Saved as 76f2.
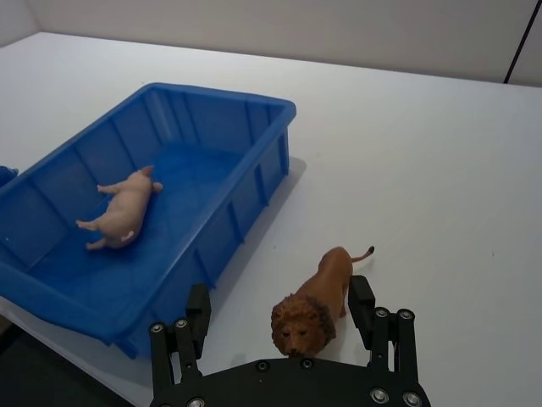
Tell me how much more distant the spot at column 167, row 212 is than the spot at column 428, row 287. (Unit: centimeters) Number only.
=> 7.9
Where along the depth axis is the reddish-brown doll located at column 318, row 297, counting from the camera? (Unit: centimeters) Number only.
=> 18.3
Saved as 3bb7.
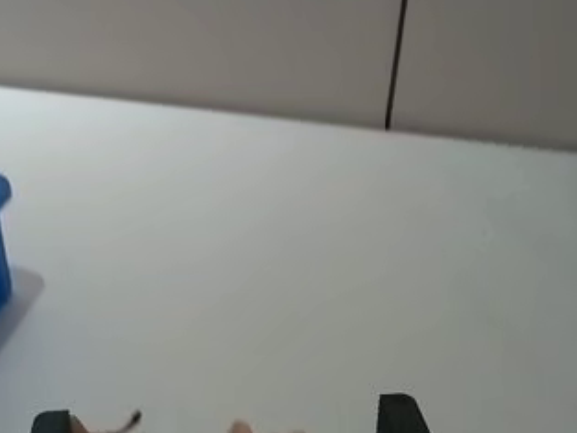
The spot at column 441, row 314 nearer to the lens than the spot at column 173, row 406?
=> no
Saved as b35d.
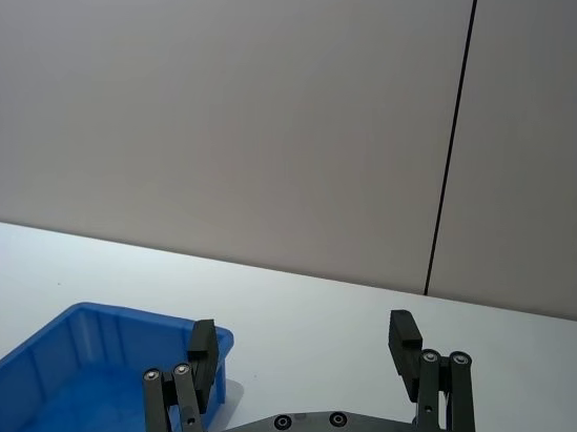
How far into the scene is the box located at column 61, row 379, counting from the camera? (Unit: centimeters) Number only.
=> 40.3
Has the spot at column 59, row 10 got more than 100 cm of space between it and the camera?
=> no
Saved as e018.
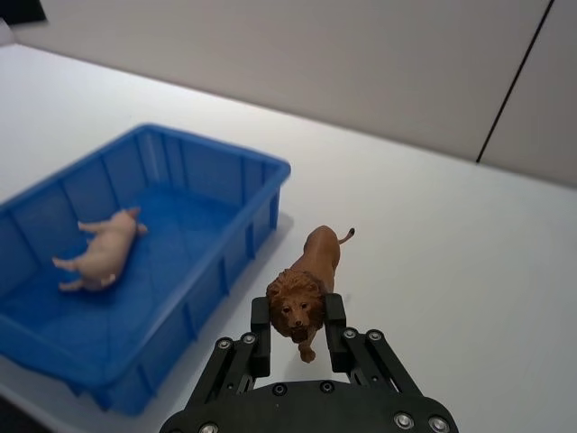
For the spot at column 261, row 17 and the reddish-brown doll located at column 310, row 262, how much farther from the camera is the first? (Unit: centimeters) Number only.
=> 33.9
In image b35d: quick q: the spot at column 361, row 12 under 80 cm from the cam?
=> yes
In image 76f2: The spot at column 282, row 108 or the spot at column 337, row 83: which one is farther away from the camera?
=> spot at column 337, row 83
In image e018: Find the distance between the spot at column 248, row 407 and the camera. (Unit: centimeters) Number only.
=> 10.6
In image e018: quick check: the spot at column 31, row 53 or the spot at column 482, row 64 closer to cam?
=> spot at column 482, row 64
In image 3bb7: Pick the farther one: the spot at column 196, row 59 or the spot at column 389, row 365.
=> spot at column 196, row 59
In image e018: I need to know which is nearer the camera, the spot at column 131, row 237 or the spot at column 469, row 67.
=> spot at column 131, row 237
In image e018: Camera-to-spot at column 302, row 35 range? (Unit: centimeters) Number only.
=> 51.2
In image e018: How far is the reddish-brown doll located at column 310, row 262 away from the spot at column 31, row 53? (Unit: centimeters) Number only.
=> 84.7
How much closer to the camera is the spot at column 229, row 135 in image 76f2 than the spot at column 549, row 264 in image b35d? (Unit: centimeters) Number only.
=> 16.5
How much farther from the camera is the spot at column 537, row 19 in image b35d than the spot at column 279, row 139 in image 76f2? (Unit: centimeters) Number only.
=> 13.5
